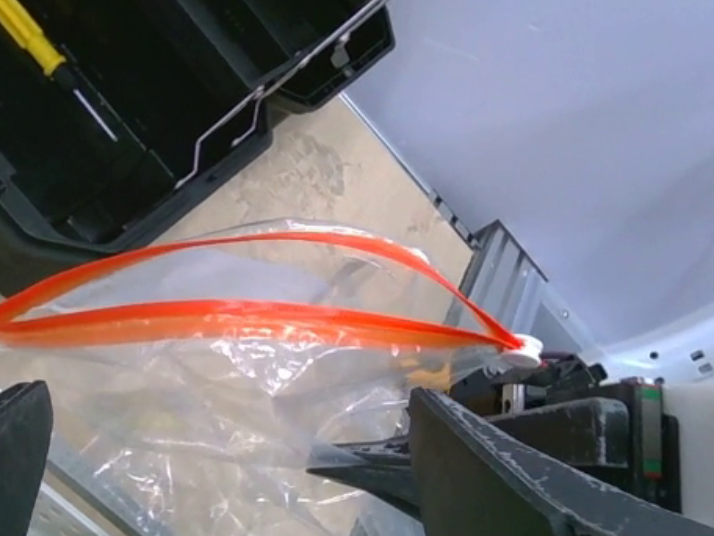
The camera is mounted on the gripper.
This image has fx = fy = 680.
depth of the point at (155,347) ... 0.23 meters
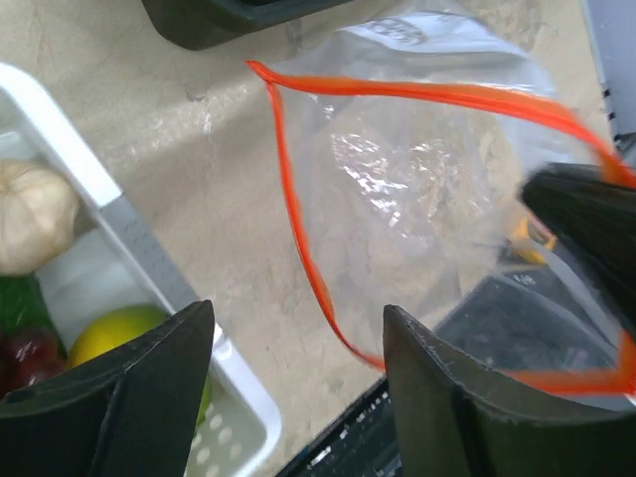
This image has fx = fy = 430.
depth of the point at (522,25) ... 0.41 meters
